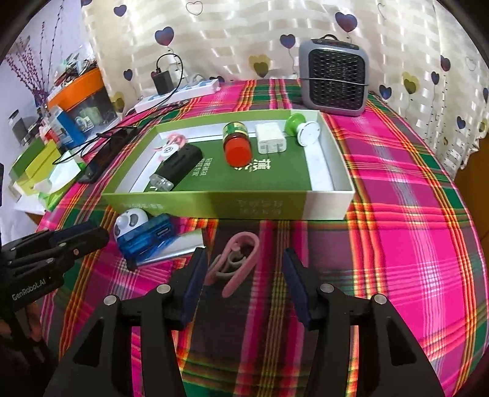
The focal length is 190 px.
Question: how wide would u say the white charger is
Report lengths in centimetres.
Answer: 3.1 cm

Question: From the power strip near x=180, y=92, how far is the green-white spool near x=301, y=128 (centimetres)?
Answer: 37.9 cm

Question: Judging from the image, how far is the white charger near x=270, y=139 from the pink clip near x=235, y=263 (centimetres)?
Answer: 13.9 cm

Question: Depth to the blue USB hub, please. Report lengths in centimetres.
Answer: 14.0 cm

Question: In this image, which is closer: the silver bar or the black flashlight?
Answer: the silver bar

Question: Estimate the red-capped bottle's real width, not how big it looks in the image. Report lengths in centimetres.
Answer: 2.9 cm

